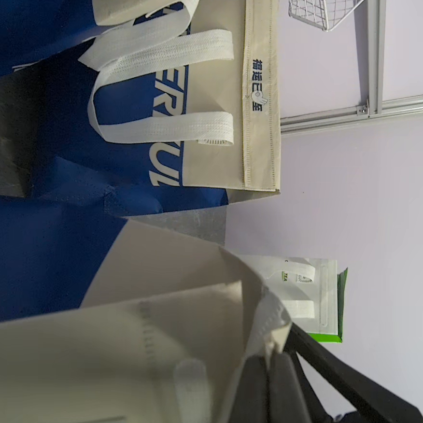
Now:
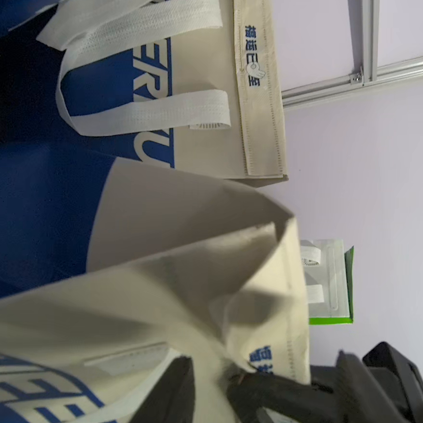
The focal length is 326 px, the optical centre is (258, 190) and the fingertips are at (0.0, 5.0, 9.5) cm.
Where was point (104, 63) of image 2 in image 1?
[130, 82]
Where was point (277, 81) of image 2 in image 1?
[277, 108]
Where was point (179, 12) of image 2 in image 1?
[198, 45]
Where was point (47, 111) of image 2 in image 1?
[80, 118]
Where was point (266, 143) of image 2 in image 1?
[263, 160]
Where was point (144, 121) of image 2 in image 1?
[159, 133]
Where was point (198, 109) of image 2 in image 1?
[206, 127]
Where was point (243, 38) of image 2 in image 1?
[251, 69]
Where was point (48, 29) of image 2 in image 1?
[88, 53]
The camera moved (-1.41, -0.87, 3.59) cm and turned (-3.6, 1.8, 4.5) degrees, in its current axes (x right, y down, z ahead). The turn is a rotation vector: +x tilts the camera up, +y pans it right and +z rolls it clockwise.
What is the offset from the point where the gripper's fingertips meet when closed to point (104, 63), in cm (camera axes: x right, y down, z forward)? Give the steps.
Same point in image 1: (130, 82)
Lens distortion: small
Without the rotation = (130, 82) rotated by (3.6, -1.8, -4.5) degrees = (106, 68)
Parallax in y = 68 - 63 = 5 px, too small to triangulate
Estimated depth ≈ 25.9 cm
Right of the camera ≈ -12.3 cm
Down from the camera ≈ -9.5 cm
Offset = (right, down, depth) - fingertips = (-12.3, -9.5, 25.9) - (0.0, 5.0, 9.5) = (-12.3, -14.5, 16.4) cm
Between the fingers? no
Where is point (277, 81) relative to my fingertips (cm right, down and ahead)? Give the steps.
Same point in image 1: (277, 108)
Lens distortion: small
Without the rotation = (277, 108) rotated by (3.6, -1.8, -4.5) degrees = (260, 85)
Parallax in x = 260 - 277 = -17 px
Pixels from centre = 260 - 258 = 2 px
Depth = (focal length × move right - pixels from centre × move ahead) / parallax = (326 × (-1.41) - 2 × 3.59) / (-17) = (-459.66 - 7.18) / (-17) = -466.84 / (-17) = 27.5 cm
Right of the camera ≈ 1.6 cm
Down from the camera ≈ -8.6 cm
Offset = (right, down, depth) - fingertips = (1.6, -8.6, 27.5) - (0.0, 5.0, 9.5) = (1.6, -13.6, 18.0) cm
Between the fingers? no
